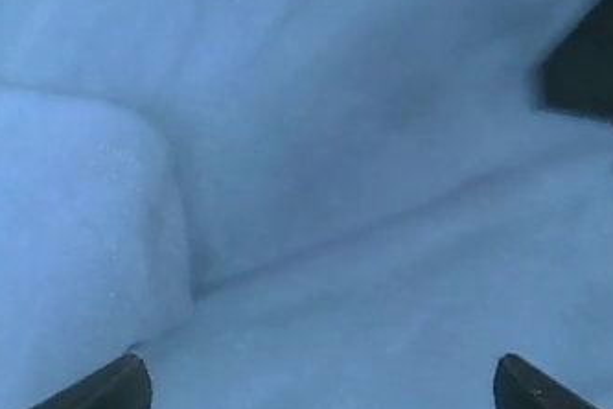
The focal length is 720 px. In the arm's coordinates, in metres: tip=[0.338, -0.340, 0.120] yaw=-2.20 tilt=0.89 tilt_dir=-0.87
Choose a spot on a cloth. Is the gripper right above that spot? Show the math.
Cloth: at (168, 94)
Where the gripper would land: (241, 315)
Error right in the picture ≈ -0.025 m
Error up in the picture ≈ 0.076 m
Picture right, in the arm's axes = (cos(yaw), sin(yaw)) = (cos(-2.20), sin(-2.20)) = (-0.589, -0.808)
Picture up, in the arm's axes = (-sin(yaw), cos(yaw)) = (0.808, -0.589)
Move = error right · picture right + error up · picture up = -0.025 · (-0.589, -0.808) + 0.076 · (0.808, -0.589) = (0.076, -0.025) m
Goal = tip + move = (0.338, -0.340) + (0.076, -0.025) = (0.414, -0.365) m
Length of the move = √(0.076² + (-0.025)²) = 0.080 m
Lined up (within 0.02 m)? 0.080 ≥ 0.02, so no
